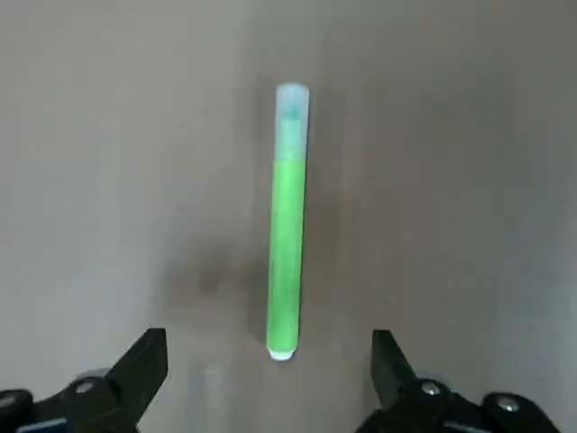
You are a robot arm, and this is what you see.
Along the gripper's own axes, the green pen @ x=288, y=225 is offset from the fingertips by 0.7 cm right, 4.6 cm up and 2.0 cm forward.
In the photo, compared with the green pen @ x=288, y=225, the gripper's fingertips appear lower.
